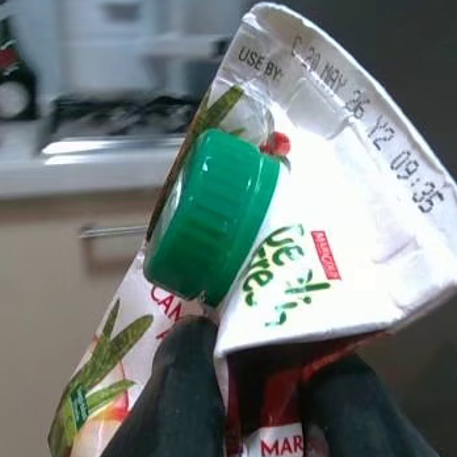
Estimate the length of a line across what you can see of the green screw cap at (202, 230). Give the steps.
True size ~ 2.7 cm
Opposite edges: (170, 291), (250, 143)
Size in pixels = sqrt((250 - 170)**2 + (291 - 143)**2) = 168 px
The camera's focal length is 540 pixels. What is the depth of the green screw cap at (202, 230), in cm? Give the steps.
Distance = focal length * true size / size in pixels = 540 * 2.7 / 168 = 8.7 cm
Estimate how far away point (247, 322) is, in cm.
7.2
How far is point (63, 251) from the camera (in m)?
0.63
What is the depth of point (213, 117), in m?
0.10
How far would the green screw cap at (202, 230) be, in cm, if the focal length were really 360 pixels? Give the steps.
Distance = focal length * true size / size in pixels = 360 * 2.7 / 168 = 5.8 cm
